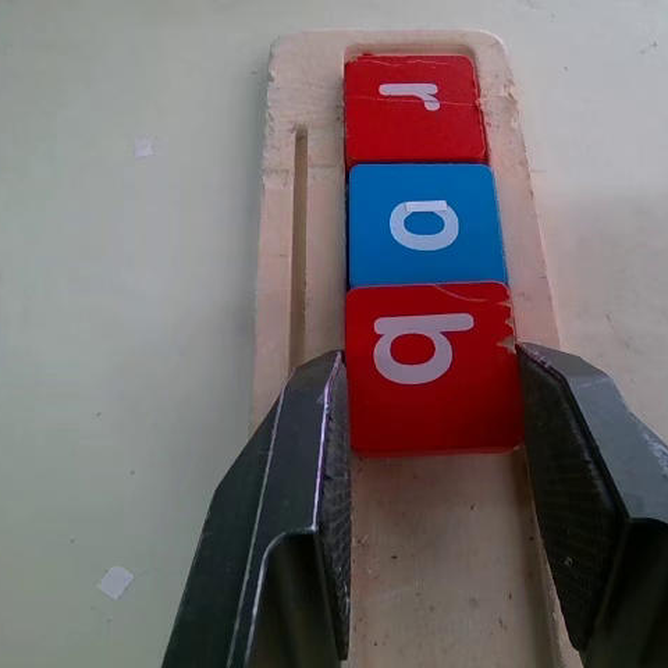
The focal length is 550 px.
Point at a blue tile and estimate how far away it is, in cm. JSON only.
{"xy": [423, 221], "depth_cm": 11.4}
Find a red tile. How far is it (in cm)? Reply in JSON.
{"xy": [411, 105], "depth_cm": 12.6}
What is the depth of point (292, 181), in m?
0.124
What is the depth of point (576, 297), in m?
0.118
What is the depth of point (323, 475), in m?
0.065
